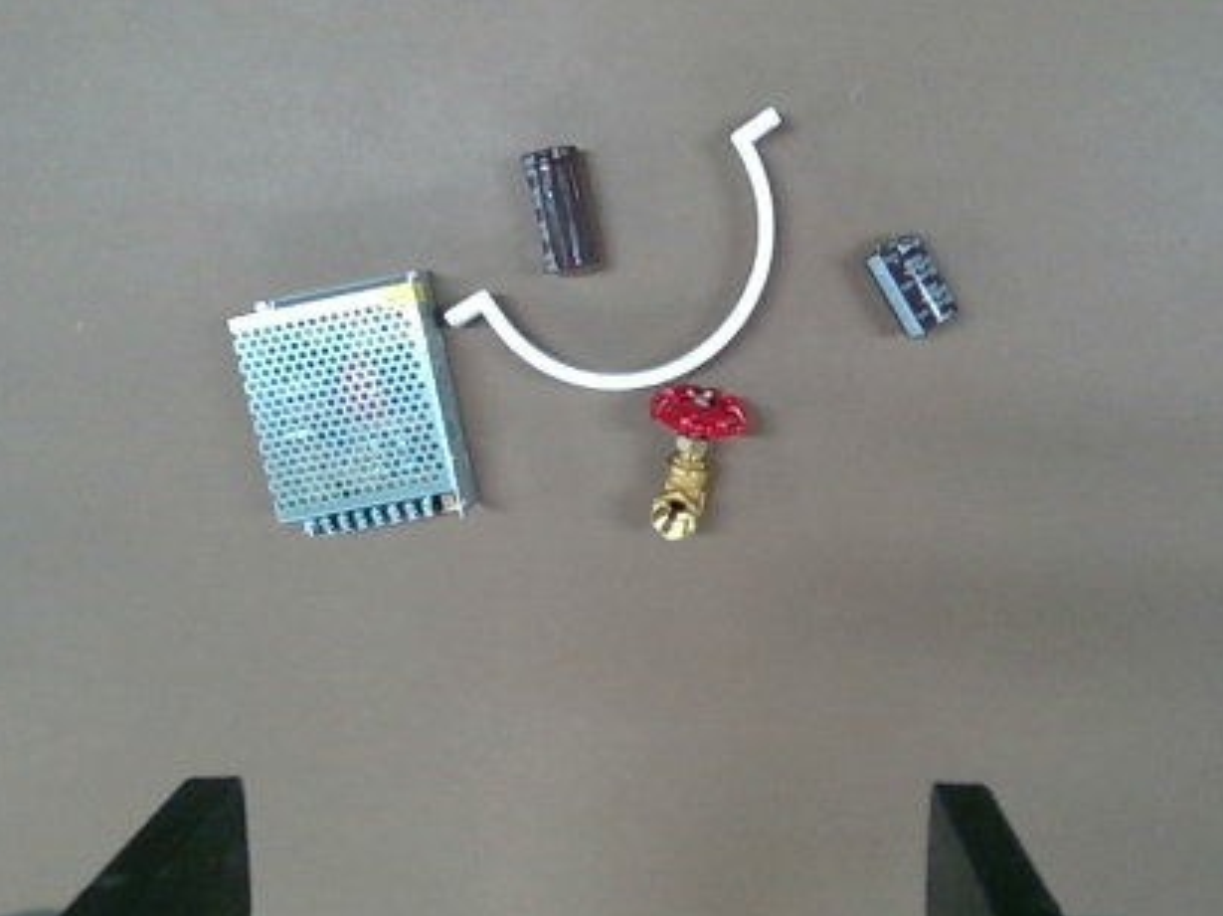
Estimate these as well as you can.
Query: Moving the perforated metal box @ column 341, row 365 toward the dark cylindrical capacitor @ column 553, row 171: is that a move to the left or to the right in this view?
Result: right
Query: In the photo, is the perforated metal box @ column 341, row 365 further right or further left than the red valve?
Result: left
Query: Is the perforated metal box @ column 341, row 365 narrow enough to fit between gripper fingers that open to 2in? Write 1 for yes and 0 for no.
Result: 0
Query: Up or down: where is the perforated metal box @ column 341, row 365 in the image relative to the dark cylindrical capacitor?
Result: down
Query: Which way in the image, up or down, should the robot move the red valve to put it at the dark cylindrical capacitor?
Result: up
